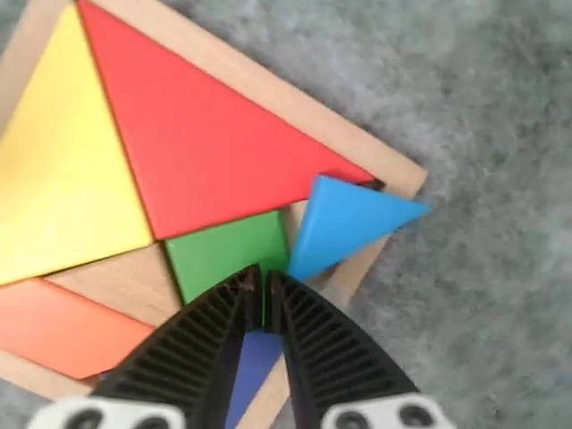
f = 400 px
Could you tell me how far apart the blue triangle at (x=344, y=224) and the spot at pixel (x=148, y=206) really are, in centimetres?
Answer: 5.9 cm
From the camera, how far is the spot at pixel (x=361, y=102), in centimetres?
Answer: 12.9 cm
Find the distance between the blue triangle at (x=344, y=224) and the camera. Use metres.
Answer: 0.122 m
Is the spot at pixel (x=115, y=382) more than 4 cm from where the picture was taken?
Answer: yes
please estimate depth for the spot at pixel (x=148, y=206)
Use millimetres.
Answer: 122 mm
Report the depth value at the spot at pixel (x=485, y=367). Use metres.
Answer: 0.150 m
